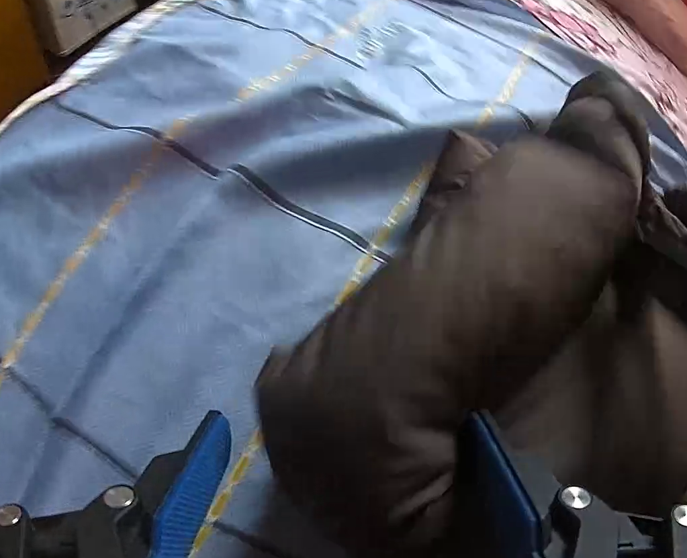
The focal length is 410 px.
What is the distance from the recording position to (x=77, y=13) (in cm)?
79.2

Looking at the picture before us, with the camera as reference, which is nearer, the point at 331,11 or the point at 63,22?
the point at 331,11

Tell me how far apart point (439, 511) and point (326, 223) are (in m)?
0.168

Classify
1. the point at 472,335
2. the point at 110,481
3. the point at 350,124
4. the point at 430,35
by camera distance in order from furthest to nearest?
the point at 430,35, the point at 350,124, the point at 110,481, the point at 472,335

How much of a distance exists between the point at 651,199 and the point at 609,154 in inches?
1.32

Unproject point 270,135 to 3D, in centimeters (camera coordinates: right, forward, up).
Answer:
(-4.5, 25.0, 9.1)

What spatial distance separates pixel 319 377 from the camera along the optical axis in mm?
116

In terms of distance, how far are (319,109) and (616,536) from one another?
268 millimetres

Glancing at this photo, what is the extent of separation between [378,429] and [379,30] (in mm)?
359

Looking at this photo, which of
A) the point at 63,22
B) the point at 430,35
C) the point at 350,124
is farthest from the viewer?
the point at 63,22

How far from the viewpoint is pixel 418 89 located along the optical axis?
0.960ft

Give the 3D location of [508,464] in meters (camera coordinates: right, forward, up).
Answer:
(0.039, 0.085, -0.042)

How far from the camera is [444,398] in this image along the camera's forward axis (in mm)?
112

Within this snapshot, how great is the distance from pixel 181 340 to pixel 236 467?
69 mm

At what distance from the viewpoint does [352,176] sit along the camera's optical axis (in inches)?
9.71

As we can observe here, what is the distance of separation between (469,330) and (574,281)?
42mm

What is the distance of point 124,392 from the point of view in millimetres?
181

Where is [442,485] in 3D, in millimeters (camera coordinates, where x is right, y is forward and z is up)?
(28, 105, -58)

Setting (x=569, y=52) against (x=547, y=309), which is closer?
(x=547, y=309)

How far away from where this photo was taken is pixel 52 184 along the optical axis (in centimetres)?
21.7

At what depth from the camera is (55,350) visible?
0.599 ft

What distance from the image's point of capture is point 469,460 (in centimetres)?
10.8

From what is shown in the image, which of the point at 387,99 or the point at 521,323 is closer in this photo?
the point at 521,323
